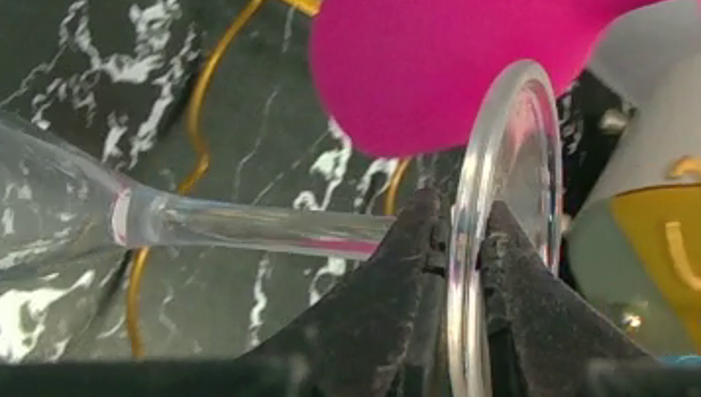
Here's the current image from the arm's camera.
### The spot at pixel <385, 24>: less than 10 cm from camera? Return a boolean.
false

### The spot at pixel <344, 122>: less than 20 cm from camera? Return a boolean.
false

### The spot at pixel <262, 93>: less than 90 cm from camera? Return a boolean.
true

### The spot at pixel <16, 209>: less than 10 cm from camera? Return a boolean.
false

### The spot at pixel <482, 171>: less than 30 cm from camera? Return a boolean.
true

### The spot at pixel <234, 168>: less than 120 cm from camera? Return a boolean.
true

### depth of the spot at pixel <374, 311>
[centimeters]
9.4 cm

